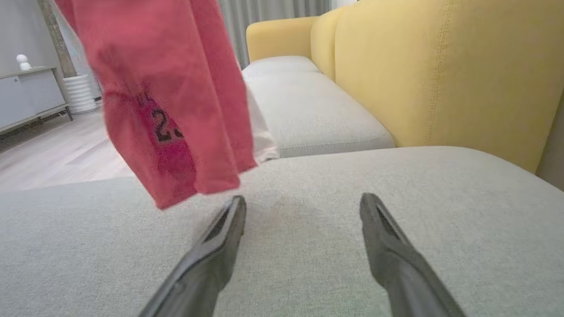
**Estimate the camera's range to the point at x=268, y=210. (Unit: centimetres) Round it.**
32 cm

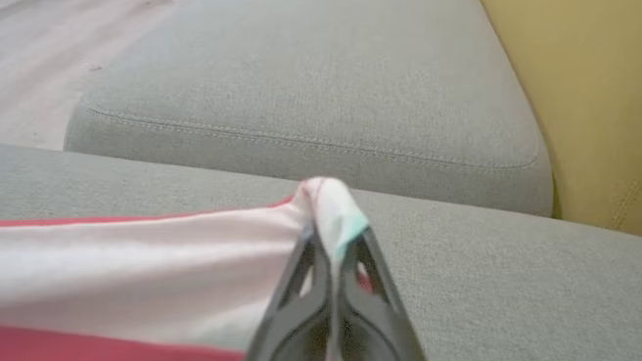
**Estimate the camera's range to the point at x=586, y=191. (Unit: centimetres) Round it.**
51 cm

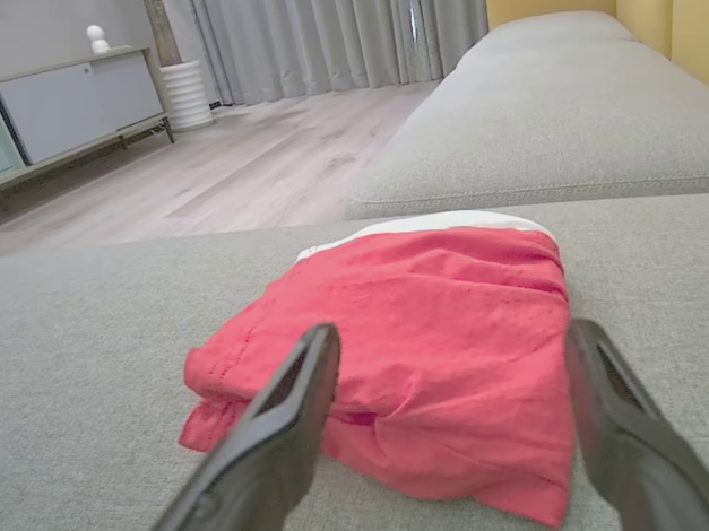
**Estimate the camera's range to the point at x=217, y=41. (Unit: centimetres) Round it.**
397 cm

